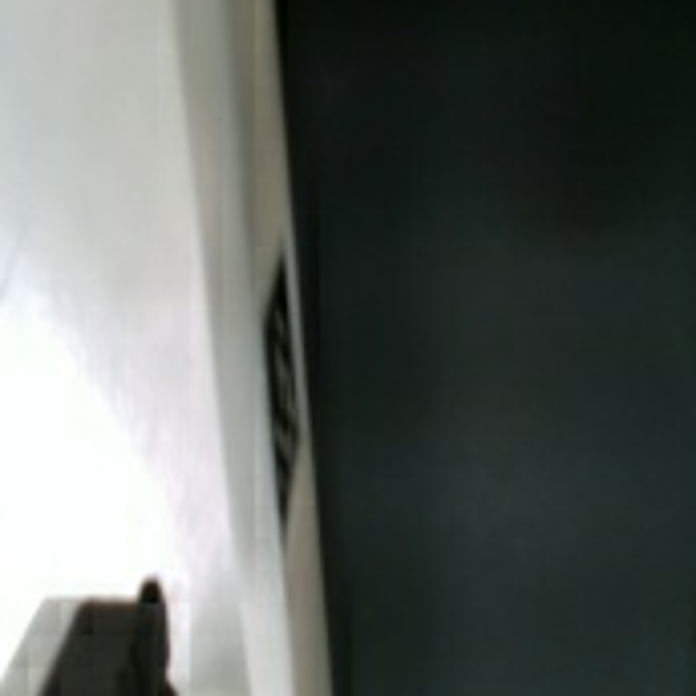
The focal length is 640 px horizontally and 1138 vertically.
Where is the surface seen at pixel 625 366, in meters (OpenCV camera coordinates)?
(0.053, 0.002, 0.120)

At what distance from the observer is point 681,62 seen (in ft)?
0.347

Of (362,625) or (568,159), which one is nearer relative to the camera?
(568,159)

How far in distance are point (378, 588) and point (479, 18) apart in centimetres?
6.8

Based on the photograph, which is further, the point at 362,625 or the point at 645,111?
the point at 362,625

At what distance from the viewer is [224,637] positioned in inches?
5.34

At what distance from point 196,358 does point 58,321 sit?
0.081ft

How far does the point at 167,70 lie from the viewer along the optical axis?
0.108 meters

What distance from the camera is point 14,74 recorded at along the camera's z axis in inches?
4.31

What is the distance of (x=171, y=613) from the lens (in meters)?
0.135

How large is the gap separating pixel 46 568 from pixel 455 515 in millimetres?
82

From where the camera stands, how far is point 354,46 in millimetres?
108

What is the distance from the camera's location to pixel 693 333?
0.117 meters

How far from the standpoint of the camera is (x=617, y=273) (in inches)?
4.54

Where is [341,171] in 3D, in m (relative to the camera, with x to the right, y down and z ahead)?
(-0.001, -0.018, 0.113)

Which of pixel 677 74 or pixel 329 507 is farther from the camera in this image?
pixel 329 507

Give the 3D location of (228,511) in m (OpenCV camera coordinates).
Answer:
(-0.023, 0.018, 0.129)

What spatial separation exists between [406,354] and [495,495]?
0.084 ft

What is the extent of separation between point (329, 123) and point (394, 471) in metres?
0.041

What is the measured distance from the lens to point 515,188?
0.368 ft

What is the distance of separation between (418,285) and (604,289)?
0.035m
